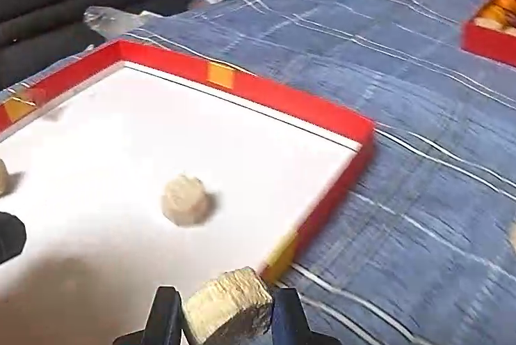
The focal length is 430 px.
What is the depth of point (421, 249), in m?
0.227
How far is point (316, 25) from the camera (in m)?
0.464
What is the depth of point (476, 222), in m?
0.237
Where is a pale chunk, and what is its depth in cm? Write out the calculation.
Position in the image: (228, 311)
Edges: (187, 337), (266, 286)
Span in pixels = √((266 - 187)² + (337 - 286)²) = 94 px
Actual span ≈ 2.5 cm
Distance = focal length × actual span / span in pixels = 430 × 2.5 / 94 = 11.4 cm
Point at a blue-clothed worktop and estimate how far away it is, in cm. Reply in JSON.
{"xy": [439, 178], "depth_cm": 26.9}
